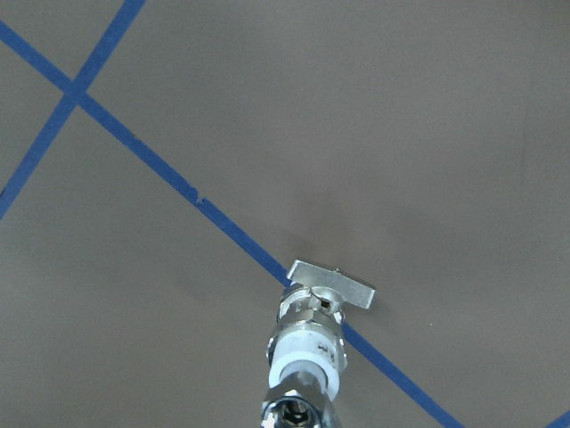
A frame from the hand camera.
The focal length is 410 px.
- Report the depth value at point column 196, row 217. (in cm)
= 27.8
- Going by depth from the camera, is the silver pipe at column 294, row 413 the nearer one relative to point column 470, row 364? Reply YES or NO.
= YES.
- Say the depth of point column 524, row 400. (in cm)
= 28.6
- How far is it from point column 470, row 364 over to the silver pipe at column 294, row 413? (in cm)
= 17.1
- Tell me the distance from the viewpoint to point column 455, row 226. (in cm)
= 26.1
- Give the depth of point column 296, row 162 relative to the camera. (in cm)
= 26.1
